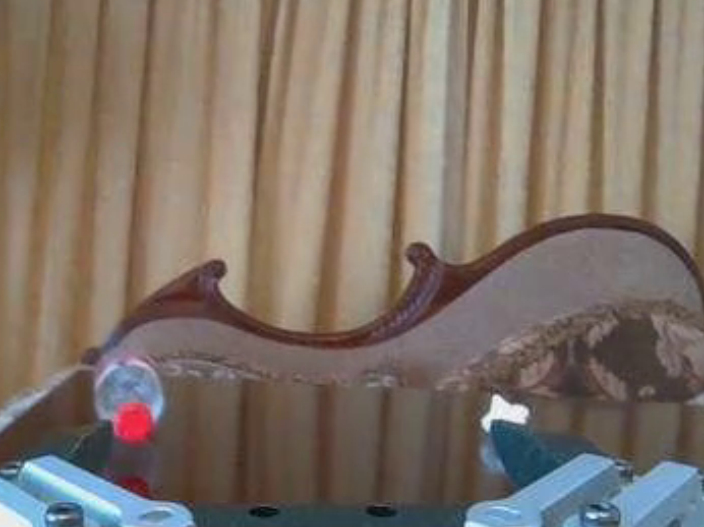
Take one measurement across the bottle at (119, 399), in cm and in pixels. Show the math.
Actual size ≈ 6.1 cm
Opposite edges: (94, 399), (163, 399)
Size in pixels = 163 - 94 = 69 px
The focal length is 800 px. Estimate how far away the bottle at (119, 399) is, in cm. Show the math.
Depth = focal length × actual size / size in pixels = 800 × 6.1 / 69 = 70.7 cm
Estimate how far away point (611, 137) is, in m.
2.73
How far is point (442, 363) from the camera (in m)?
2.08
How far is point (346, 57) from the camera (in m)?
2.71
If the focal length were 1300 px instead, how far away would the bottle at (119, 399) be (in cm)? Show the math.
Depth = focal length × actual size / size in pixels = 1300 × 6.1 / 69 = 114.9 cm
